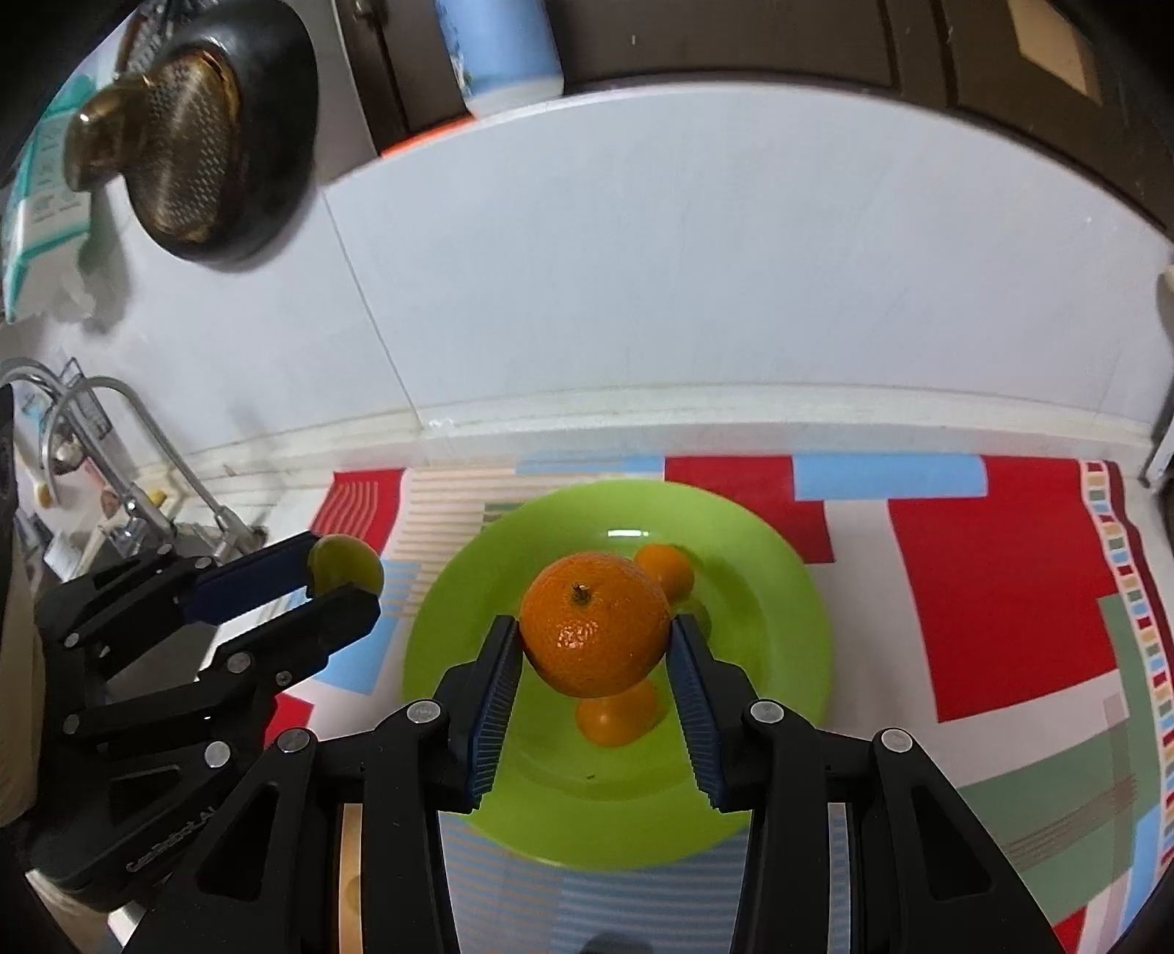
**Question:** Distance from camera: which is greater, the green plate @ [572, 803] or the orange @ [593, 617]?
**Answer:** green plate

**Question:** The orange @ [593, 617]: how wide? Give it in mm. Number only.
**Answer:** 38

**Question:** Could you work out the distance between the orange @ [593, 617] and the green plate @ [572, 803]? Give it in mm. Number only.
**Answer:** 120

